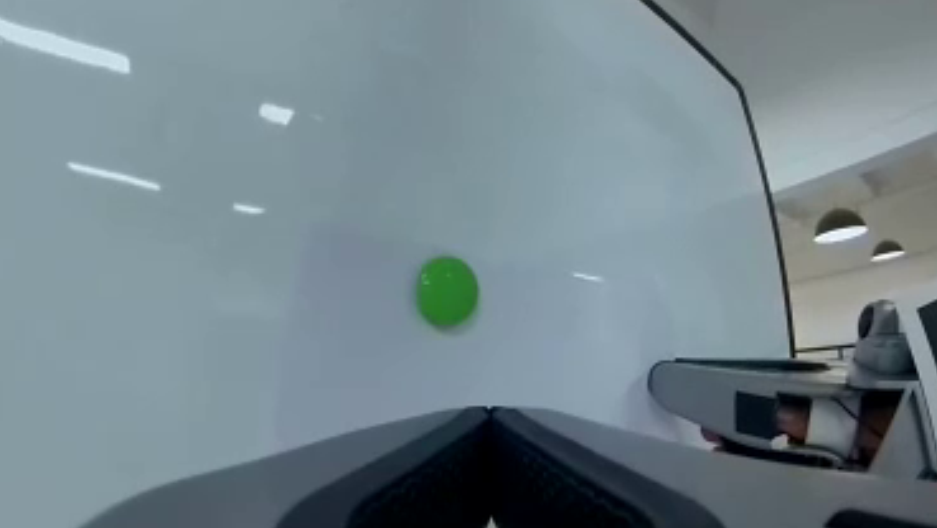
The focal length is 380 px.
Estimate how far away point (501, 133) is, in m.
0.212
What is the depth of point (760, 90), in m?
2.225
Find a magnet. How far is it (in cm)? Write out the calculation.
Pixel: (445, 290)
Edges: (445, 255), (445, 331)
Apparent size = 331 − 255 = 76 px
Real size ≈ 3.3 cm
Distance = focal length × real size ÷ apparent size = 380 × 3.3 ÷ 76 = 16.5 cm
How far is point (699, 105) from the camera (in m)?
0.413
